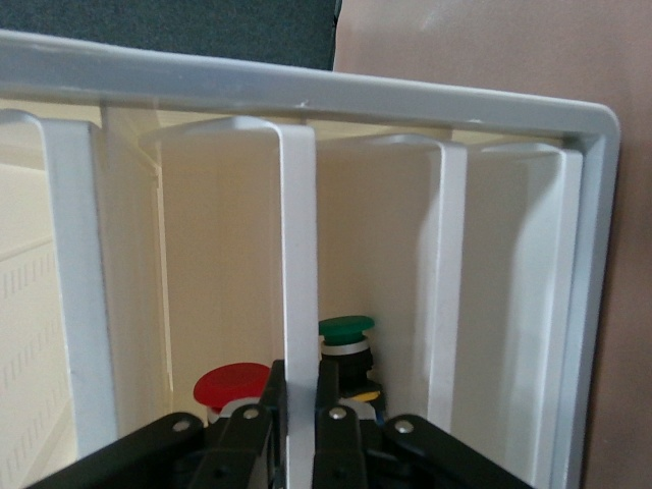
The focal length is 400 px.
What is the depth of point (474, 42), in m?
0.276
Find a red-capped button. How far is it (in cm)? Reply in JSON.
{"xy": [232, 385], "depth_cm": 20.2}
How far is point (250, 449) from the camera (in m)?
0.094
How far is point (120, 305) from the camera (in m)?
0.136
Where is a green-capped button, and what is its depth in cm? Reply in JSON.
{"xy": [346, 332], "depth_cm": 22.5}
